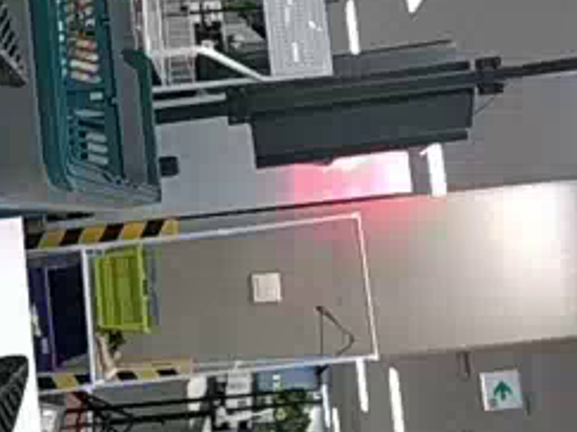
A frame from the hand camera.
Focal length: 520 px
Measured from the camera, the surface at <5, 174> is 0.287 meters away.
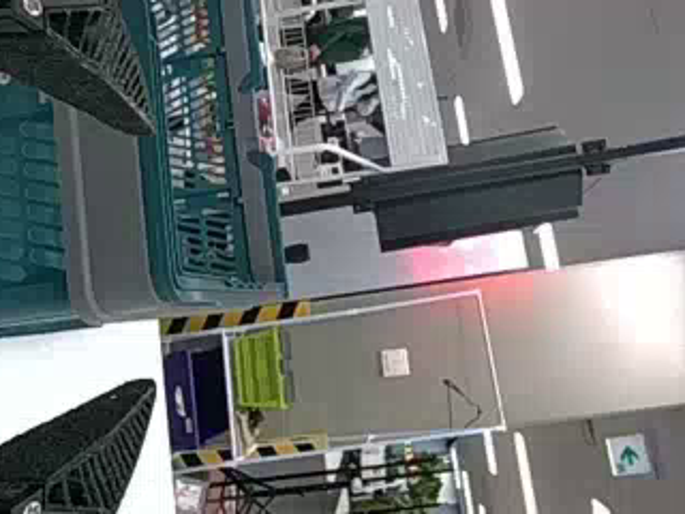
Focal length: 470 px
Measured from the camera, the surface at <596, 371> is 2.111 meters away.
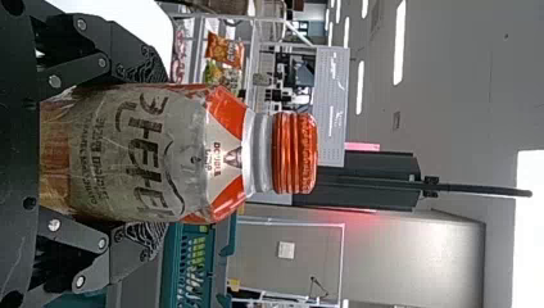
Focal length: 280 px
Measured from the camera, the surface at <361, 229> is 2.226 meters away.
